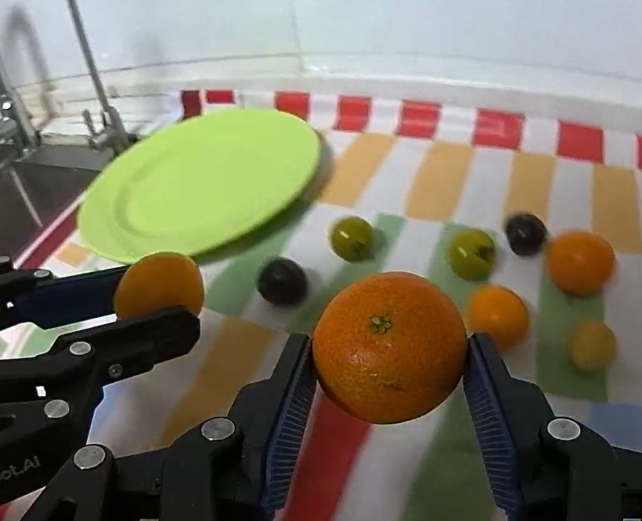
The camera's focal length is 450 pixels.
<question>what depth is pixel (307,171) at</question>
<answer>Approximately 32.8 centimetres</answer>
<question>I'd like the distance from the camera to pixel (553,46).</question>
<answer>Approximately 30.8 centimetres</answer>
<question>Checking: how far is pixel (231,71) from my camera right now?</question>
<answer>Approximately 45.9 centimetres</answer>
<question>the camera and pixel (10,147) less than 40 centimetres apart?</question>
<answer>No</answer>
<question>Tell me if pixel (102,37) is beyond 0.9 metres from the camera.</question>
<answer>No</answer>
